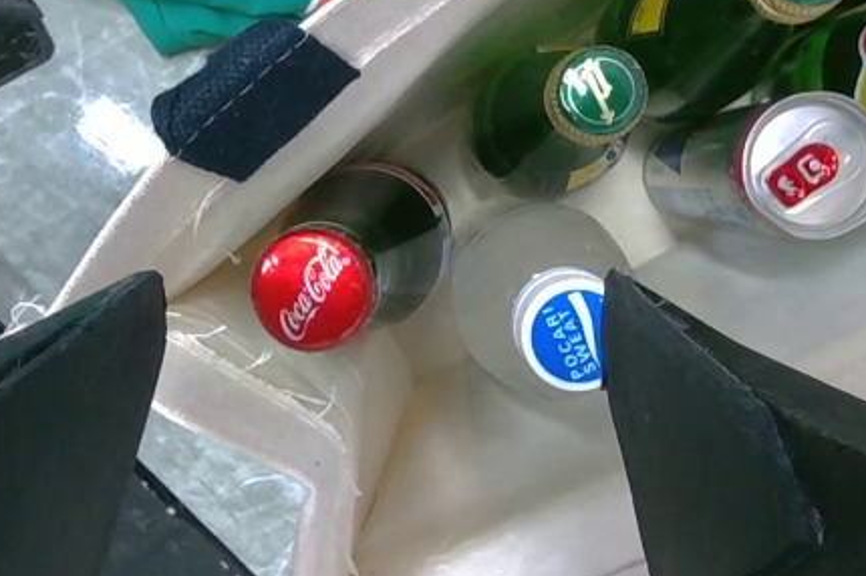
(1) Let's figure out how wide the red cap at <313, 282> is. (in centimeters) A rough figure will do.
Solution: About 3 cm
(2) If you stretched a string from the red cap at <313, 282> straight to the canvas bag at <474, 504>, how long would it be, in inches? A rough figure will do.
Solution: About 5 in
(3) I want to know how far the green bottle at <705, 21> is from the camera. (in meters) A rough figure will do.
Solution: About 0.27 m
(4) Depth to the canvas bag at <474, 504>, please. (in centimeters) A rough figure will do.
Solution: About 25 cm
